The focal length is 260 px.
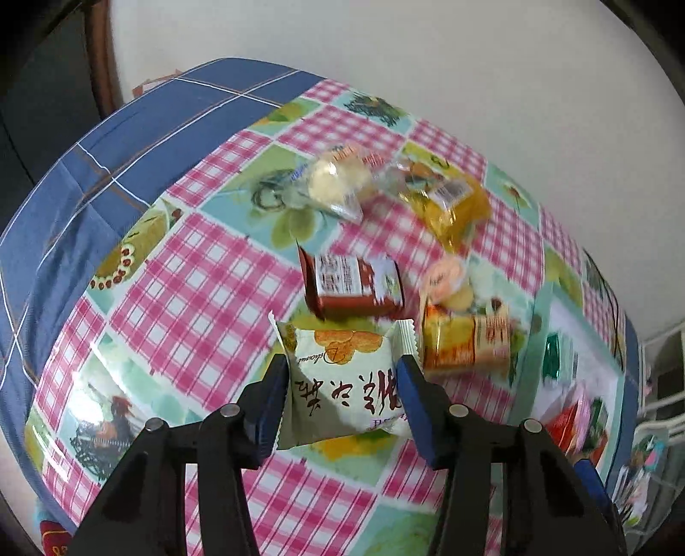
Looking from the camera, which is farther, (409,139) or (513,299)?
(409,139)

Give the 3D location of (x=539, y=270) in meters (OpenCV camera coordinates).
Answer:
(0.259, -0.031, 0.272)

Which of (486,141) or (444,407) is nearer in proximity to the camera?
(444,407)

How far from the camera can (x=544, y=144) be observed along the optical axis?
0.269 meters

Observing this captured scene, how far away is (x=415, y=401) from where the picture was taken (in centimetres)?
8.7

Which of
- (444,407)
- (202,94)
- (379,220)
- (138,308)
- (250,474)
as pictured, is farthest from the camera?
(202,94)

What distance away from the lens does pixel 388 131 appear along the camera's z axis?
0.299 meters

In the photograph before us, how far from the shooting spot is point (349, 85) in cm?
33.5

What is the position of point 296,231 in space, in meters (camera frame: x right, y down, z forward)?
(-0.037, -0.052, 0.214)

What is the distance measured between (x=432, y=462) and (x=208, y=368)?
0.151 metres

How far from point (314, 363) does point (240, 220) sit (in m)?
0.149

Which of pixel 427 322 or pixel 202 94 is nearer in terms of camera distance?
pixel 427 322

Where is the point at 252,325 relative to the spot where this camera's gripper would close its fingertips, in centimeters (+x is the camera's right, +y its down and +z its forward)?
(-6.2, -1.2, 4.6)

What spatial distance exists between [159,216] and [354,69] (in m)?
0.385

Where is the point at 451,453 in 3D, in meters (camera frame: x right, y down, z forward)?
(0.032, 0.046, 0.061)

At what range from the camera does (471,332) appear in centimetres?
17.6

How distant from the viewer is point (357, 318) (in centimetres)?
19.7

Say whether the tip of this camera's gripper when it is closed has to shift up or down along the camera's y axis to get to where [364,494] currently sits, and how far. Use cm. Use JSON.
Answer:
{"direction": "down", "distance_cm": 10.6}

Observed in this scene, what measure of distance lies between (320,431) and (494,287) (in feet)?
0.753

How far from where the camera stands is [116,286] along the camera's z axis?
15.7 centimetres

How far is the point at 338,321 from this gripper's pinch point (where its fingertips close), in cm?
6.4

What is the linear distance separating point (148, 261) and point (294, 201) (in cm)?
14.0

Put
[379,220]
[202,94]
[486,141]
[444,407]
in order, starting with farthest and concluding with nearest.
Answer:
[486,141], [202,94], [379,220], [444,407]

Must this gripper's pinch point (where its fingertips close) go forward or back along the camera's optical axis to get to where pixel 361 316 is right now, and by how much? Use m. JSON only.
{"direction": "forward", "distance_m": 0.064}

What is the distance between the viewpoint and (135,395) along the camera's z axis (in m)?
0.134

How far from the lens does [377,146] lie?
281mm

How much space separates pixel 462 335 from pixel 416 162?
219 millimetres
